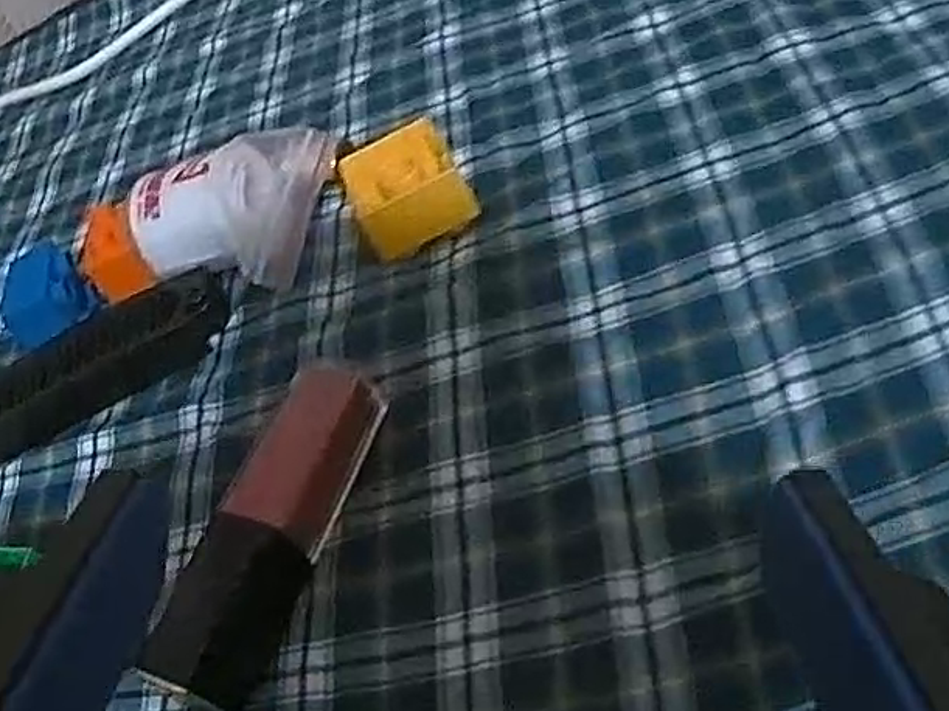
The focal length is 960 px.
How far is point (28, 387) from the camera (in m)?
0.28
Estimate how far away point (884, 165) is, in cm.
23.1
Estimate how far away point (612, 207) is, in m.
0.26
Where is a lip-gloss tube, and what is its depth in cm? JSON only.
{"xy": [278, 547], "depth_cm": 20.2}
